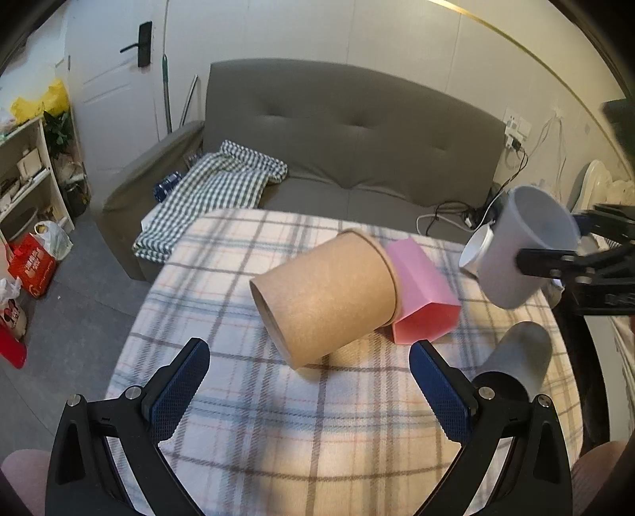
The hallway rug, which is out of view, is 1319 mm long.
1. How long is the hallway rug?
The hallway rug is 1319 mm long.
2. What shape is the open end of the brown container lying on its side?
The open end is round.
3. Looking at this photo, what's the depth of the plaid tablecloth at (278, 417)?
156 millimeters
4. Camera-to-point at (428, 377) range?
86 millimeters
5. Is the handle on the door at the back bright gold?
No, the door handle is black.
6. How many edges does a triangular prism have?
A triangular prism has nine edges.
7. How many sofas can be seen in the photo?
There is one sofa.
